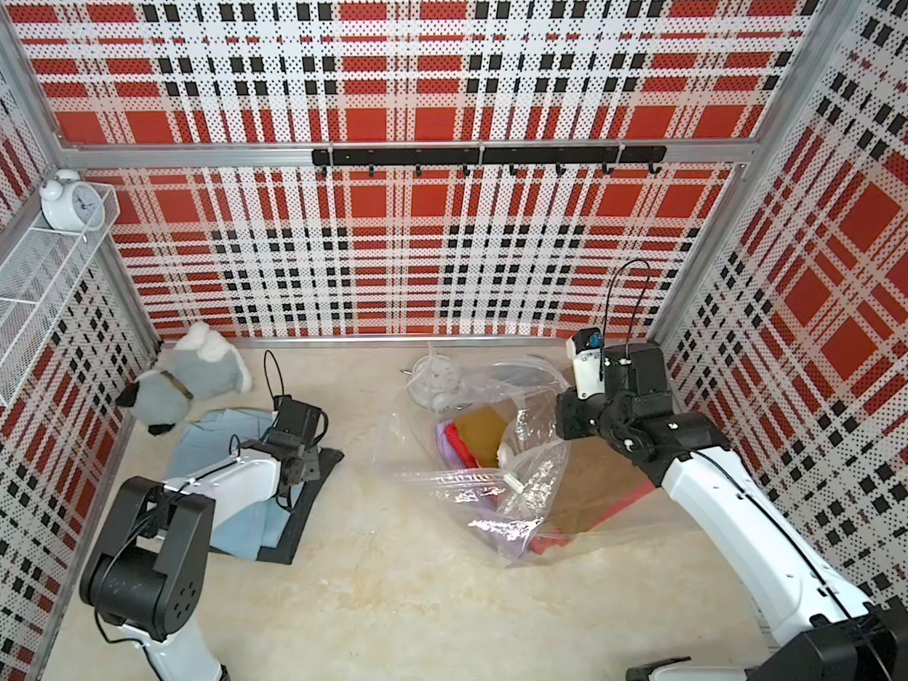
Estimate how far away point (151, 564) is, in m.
0.498
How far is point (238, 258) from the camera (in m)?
1.118
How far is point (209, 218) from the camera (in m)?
1.036
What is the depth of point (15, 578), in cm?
81.8
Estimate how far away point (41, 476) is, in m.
0.885
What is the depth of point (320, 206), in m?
1.025
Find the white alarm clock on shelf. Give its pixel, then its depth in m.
(69, 204), 0.811 m
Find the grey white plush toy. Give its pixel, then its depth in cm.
(204, 361), 107.8 cm
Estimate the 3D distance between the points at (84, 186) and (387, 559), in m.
0.784
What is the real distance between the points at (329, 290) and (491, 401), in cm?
49.2
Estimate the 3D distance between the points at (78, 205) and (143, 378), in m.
0.340
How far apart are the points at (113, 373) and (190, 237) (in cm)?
33.3
